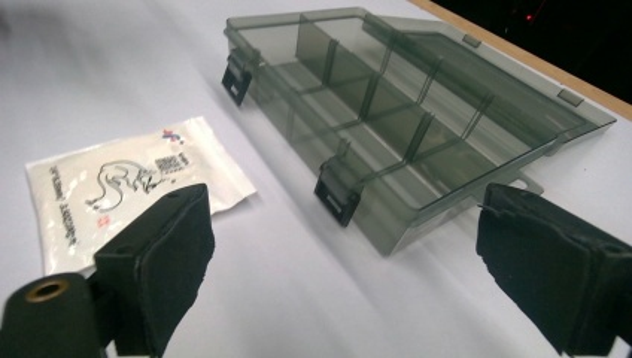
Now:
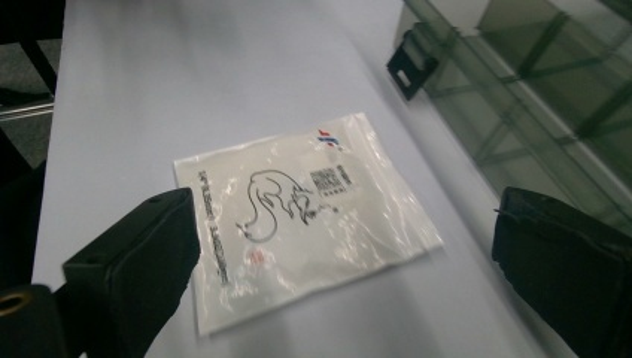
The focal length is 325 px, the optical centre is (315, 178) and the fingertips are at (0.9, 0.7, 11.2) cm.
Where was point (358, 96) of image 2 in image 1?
[198, 104]
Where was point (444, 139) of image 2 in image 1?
[268, 130]
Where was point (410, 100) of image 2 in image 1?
[240, 106]
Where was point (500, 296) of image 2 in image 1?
[303, 223]
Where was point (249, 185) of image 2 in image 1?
[99, 173]
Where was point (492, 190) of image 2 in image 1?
[301, 159]
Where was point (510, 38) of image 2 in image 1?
[317, 63]
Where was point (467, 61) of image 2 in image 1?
[275, 81]
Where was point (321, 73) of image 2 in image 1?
[167, 91]
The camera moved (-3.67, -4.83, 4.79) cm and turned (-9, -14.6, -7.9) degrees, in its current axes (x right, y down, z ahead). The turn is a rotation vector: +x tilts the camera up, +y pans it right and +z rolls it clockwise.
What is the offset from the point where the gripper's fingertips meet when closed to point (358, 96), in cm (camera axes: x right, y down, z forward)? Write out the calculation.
Same point in image 1: (198, 104)
Lens distortion: small
With the camera's turn undone = (198, 104) rotated by (9, 14.6, 7.9) degrees = (296, 43)
Parallax in x = 296 - 358 = -62 px
Pixels from centre = 296 - 315 = -19 px
Depth = (focal length * move right - pixels from centre * move ahead) / parallax = (325 * (-3.67) - (-19) * 4.79) / (-62) = (-1192.75 - (-91.01)) / (-62) = -1101.74 / (-62) = 17.8 cm
Right of the camera = (x - centre x) * depth / focal length = (358 - 315) * 17.8 / 325 = 2.4 cm
Down from the camera = (y - centre y) * depth / focal length = (96 - 178) * 17.8 / 325 = -4.5 cm
From the fingertips = (right, down, depth) - fingertips = (2.4, -4.5, 17.8) - (0.9, 0.7, 11.2) = (1.5, -5.2, 6.6) cm
Would closing now pinch that exact spot? no
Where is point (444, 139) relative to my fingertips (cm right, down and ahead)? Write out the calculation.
Same point in image 1: (268, 130)
Lens distortion: small
With the camera's turn undone = (268, 130) rotated by (9, 14.6, 7.9) degrees = (362, 76)
Parallax in x = 362 - 444 = -82 px
Pixels from centre = 362 - 315 = 47 px
Depth = (focal length * move right - pixels from centre * move ahead) / parallax = (325 * (-3.67) - 47 * 4.79) / (-82) = (-1192.75 - 225.13) / (-82) = -1417.88 / (-82) = 17.3 cm
Right of the camera = (x - centre x) * depth / focal length = (444 - 315) * 17.3 / 325 = 6.9 cm
Down from the camera = (y - centre y) * depth / focal length = (139 - 178) * 17.3 / 325 = -2.1 cm
From the fingertips = (right, down, depth) - fingertips = (6.9, -2.1, 17.3) - (0.9, 0.7, 11.2) = (6.0, -2.8, 6.1) cm
Would closing now pinch that exact spot? no
